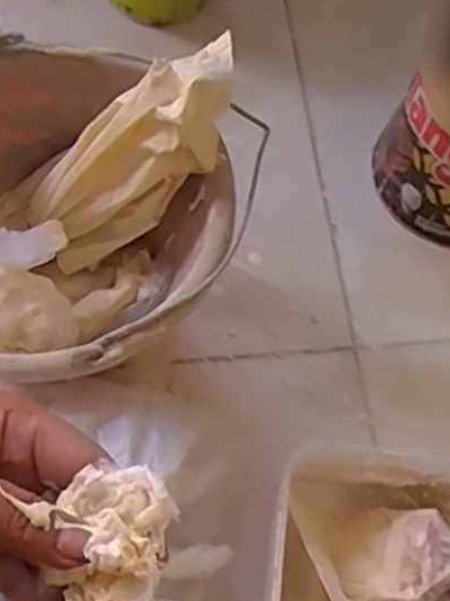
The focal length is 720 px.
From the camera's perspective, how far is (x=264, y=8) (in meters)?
0.731

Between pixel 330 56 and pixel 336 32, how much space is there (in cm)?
3.2

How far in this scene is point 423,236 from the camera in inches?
25.81

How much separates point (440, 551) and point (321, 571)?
78mm

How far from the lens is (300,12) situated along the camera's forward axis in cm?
75.3

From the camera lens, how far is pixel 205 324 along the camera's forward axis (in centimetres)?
59.8

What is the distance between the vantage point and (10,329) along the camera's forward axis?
0.492 metres

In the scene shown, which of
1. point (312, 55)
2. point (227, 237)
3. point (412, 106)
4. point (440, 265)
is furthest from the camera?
point (312, 55)

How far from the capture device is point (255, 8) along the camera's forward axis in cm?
72.4

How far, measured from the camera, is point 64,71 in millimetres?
518

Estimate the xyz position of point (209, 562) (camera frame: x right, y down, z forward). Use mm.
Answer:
(-10, 169, 451)

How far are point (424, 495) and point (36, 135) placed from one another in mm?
396

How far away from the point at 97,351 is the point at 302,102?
15.78 inches

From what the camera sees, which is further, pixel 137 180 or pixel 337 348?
pixel 337 348

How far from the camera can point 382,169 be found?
65.3cm

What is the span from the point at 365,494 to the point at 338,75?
416 millimetres

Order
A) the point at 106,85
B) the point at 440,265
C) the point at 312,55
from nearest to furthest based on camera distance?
the point at 106,85 → the point at 440,265 → the point at 312,55

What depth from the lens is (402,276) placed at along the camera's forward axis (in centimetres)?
63.9

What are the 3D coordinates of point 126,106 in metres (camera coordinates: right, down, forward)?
(-0.063, -0.122, 0.461)

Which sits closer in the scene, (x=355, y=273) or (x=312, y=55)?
(x=355, y=273)

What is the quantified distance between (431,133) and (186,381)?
266 mm

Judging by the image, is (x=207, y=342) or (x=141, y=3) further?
(x=141, y=3)

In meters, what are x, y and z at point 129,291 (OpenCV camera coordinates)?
(-0.074, -0.006, 0.547)
